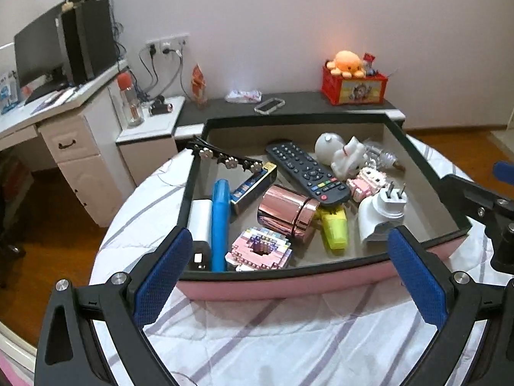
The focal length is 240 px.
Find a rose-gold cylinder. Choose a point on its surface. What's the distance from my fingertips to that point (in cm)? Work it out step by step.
Where the fingertips would meet: pixel (287, 221), depth ≈ 13.1 cm
Rose-gold cylinder: pixel (288, 212), depth ≈ 21.6 cm
Forward = object depth - fingertip depth = 21.6 - 13.1 = 8.5 cm
Right of the fingertips ≈ 0.1 cm
Down from the fingertips ≈ 1.4 cm
Distance = √(forward² + right² + down²) = √(8.5² + 0.1² + 1.4²) = 8.6 cm
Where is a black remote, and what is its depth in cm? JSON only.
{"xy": [317, 181], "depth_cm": 26.9}
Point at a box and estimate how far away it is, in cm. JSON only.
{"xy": [369, 90], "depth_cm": 118.9}
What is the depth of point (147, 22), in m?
0.900
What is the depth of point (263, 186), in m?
0.283
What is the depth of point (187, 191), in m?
0.217
